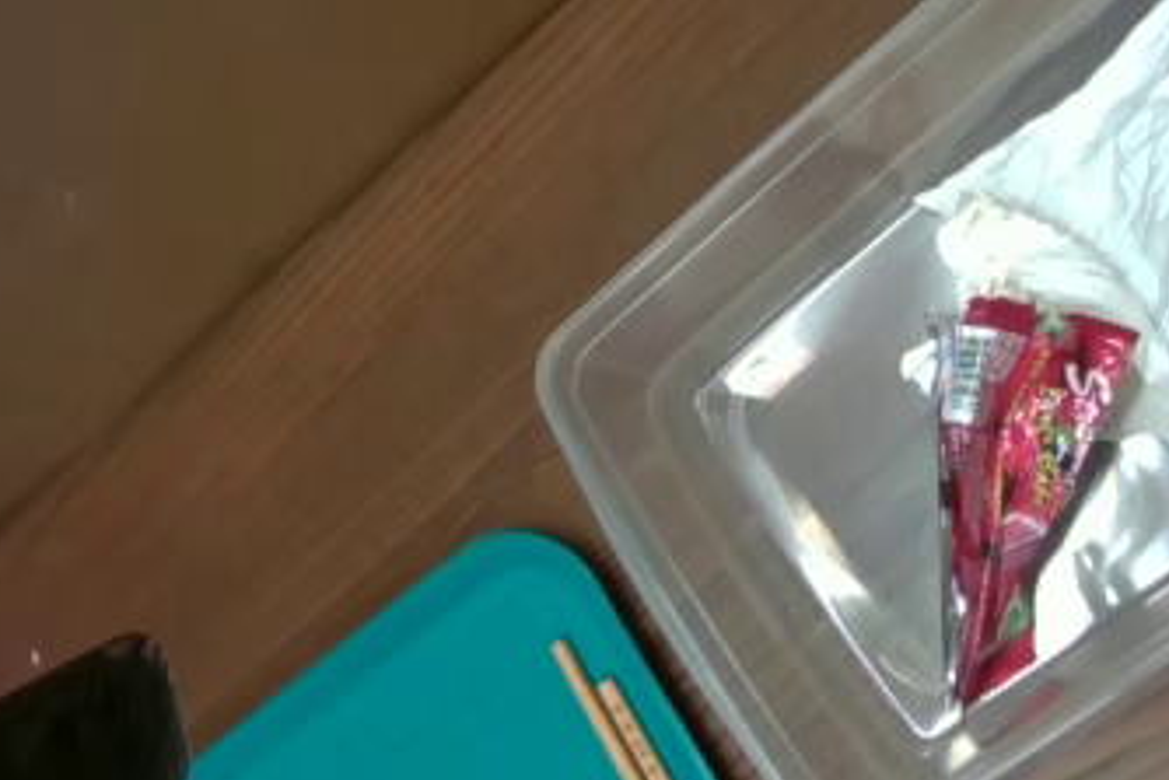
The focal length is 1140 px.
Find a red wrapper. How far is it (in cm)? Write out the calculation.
Pixel: (1034, 365)
Edge pixels: (949, 618), (1049, 313)
Span in pixels = sqrt((1049 - 949)**2 + (618 - 313)**2) = 321 px
Physical span ~ 10.6 cm
Distance from the camera = focal length * physical span / span in pixels = 1140 * 10.6 / 321 = 37.6 cm
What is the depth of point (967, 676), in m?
0.37
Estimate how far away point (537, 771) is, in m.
0.46
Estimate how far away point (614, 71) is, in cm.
51.7
